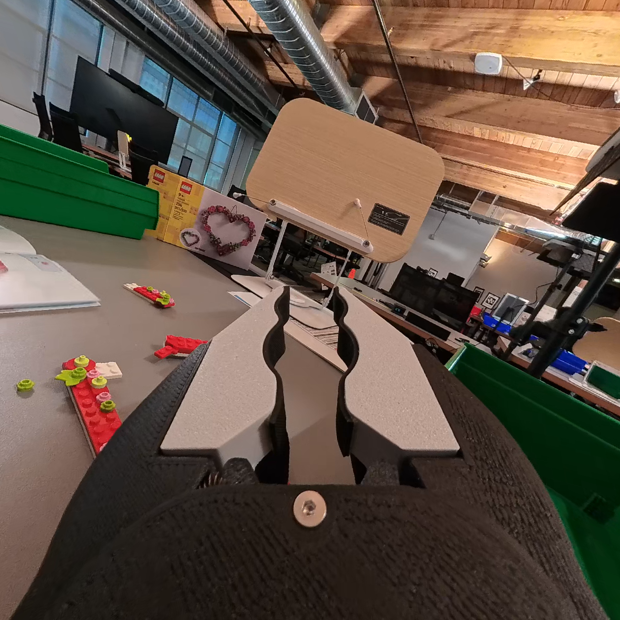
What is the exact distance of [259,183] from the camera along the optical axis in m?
0.555

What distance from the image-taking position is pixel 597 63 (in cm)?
235.9

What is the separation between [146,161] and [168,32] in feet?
13.172

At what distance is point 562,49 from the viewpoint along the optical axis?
8.098ft

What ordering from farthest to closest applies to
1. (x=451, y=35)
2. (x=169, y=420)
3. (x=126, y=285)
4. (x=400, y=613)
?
1. (x=451, y=35)
2. (x=126, y=285)
3. (x=169, y=420)
4. (x=400, y=613)

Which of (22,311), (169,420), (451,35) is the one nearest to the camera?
(169,420)

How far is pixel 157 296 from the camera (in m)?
0.343

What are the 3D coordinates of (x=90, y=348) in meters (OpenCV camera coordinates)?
(-0.176, 0.032, 0.226)

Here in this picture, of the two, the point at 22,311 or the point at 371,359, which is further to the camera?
the point at 22,311

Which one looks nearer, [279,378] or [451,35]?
[279,378]

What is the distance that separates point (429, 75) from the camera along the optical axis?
398.0 cm

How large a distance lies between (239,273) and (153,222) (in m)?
0.189

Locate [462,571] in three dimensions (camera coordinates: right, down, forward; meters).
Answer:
(0.023, 0.040, 0.042)

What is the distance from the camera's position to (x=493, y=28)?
8.899ft

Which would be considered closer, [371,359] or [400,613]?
[400,613]

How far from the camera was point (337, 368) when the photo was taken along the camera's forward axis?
38.1 cm

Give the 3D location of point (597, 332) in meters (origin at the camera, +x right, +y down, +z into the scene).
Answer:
(1.377, 0.109, 1.340)

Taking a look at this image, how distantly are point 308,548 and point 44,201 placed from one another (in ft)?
1.904

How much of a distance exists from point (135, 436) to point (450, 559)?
68mm

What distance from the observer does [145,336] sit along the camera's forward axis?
0.894 ft

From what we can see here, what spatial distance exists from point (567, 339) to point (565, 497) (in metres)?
0.259

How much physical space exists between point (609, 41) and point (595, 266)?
346.0 centimetres

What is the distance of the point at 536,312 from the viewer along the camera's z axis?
1.303 m
